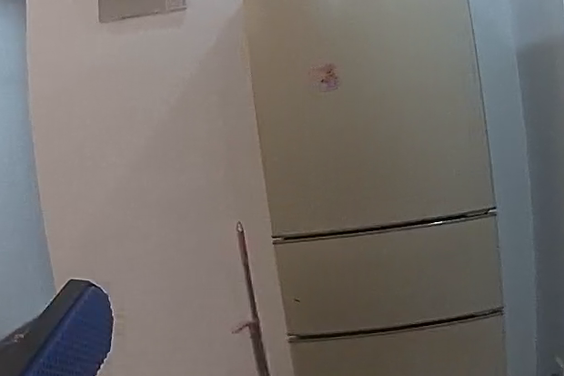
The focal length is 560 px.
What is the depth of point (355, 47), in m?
1.25
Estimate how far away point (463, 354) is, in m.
1.24
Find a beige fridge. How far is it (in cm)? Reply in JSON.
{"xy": [361, 45], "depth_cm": 125.3}
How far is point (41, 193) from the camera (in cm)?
177.8
